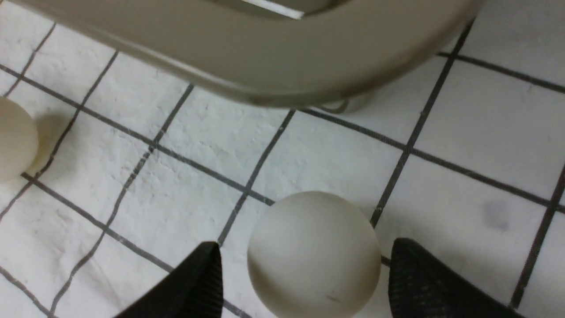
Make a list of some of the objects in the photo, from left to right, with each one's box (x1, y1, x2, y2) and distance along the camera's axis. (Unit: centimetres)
- white ball: [0, 97, 39, 183], 16.8 cm
- white ball: [248, 192, 380, 318], 10.7 cm

